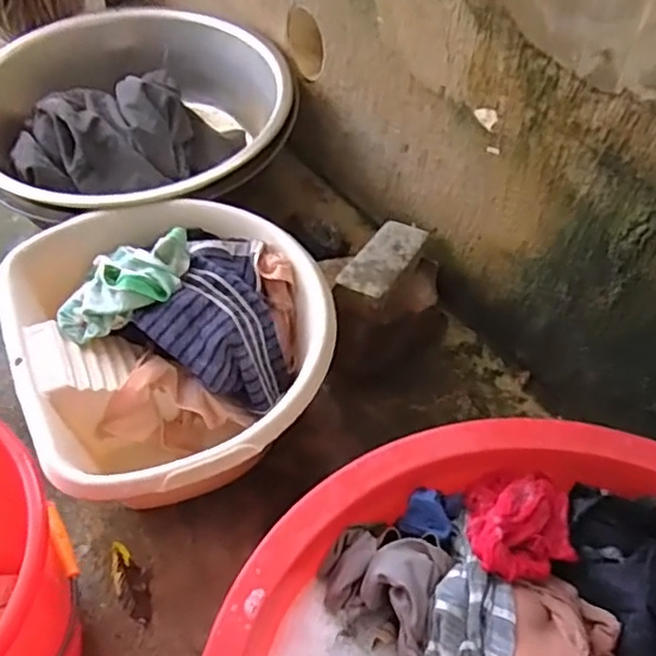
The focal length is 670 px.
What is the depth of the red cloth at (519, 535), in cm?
70.0
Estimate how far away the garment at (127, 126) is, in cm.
109.8
